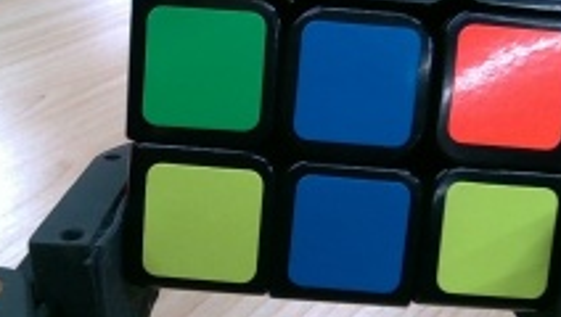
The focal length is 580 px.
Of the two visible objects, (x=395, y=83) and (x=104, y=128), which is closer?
(x=395, y=83)

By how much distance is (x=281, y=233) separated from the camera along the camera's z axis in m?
0.081

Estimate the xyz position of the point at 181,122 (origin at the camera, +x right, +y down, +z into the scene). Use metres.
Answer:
(-0.014, -0.005, 0.080)

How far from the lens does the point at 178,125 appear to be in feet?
0.263

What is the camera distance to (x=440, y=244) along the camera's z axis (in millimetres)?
82

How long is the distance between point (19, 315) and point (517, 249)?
0.216ft

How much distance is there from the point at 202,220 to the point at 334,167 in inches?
0.79

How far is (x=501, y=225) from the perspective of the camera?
0.081m

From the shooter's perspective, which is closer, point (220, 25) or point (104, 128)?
point (220, 25)

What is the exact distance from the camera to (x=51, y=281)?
0.071 metres

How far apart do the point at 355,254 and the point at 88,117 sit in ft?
0.800

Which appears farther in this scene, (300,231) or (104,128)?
(104,128)

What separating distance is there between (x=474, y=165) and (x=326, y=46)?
27 millimetres

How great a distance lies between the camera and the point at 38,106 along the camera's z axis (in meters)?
0.302

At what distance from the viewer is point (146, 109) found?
80 mm

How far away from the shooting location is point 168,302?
20.2cm

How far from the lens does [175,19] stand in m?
0.078

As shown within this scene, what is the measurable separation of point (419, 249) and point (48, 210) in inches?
7.70

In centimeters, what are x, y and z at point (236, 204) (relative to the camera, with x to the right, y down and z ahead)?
(-0.6, 0.6, 8.0)

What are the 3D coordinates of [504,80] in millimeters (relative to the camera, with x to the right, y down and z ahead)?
(31, -11, 80)
